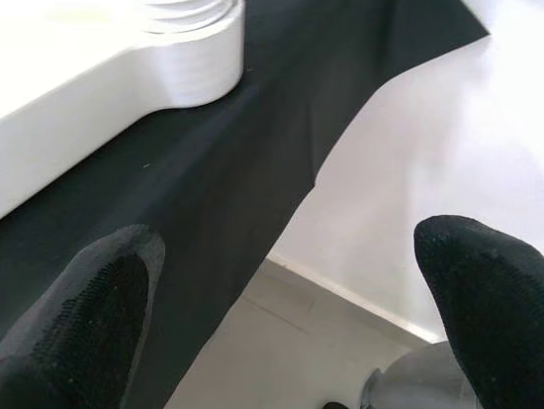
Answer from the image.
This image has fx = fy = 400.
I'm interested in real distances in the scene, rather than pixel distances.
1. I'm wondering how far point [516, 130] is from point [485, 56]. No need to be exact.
Around 88 mm.
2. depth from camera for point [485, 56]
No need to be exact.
Around 386 mm.
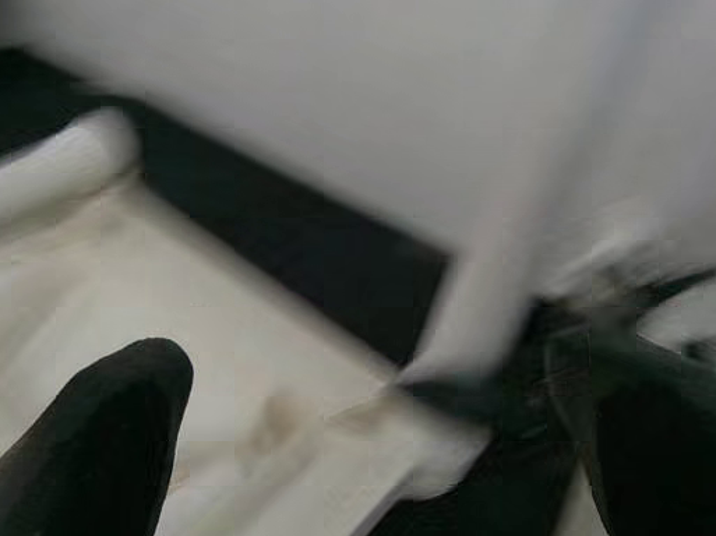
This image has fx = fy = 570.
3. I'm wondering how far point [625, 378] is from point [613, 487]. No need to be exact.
Around 16 mm.
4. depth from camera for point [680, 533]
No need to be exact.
Around 71 mm.
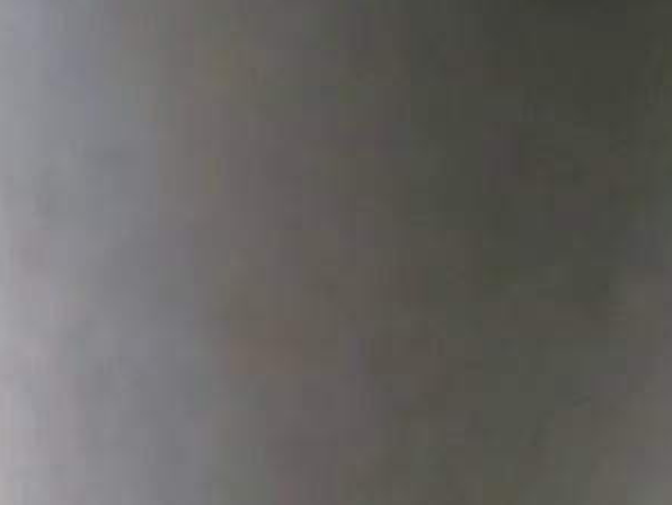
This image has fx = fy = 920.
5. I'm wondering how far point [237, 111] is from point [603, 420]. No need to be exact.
Around 24 mm.
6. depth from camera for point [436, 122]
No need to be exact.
Around 43 mm.
